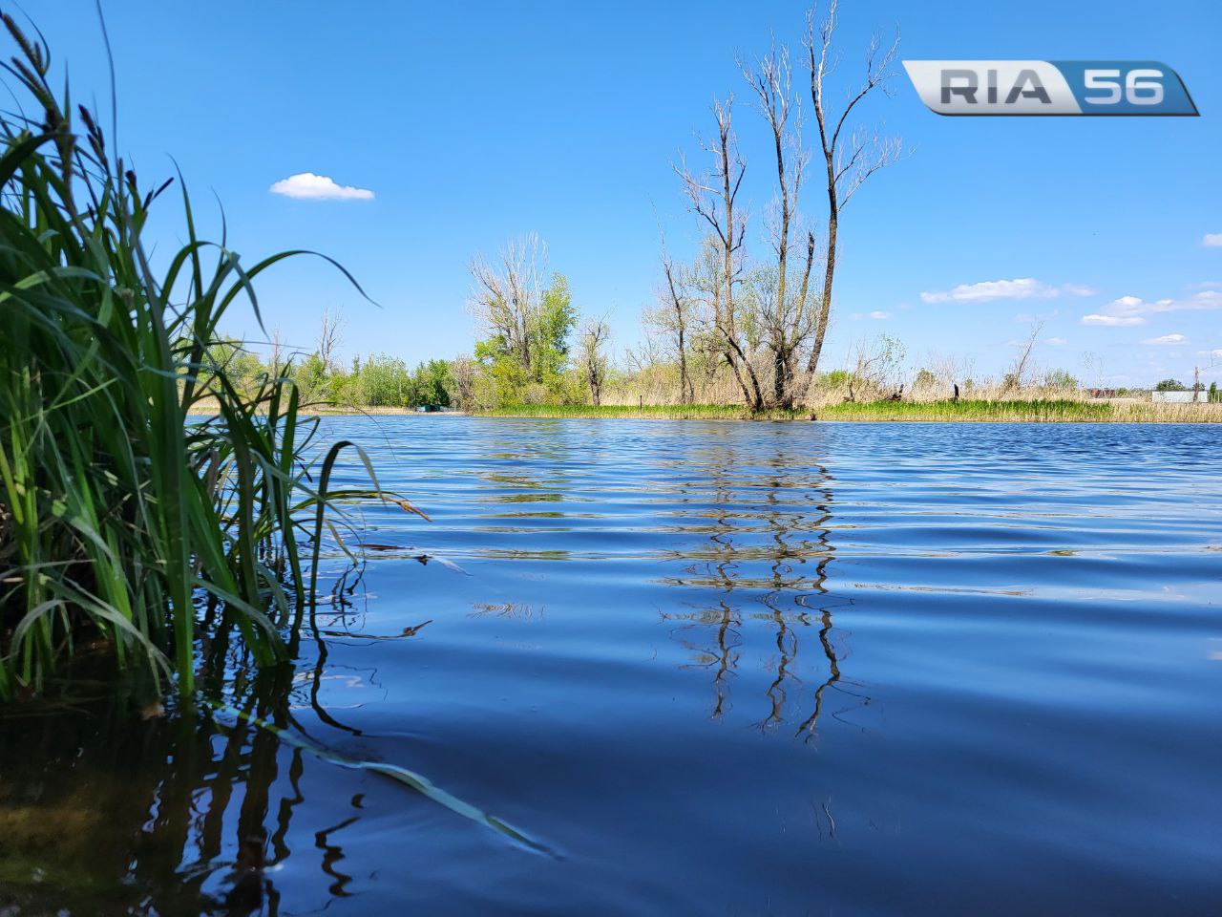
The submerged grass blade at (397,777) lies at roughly 75.4cm from the camera.
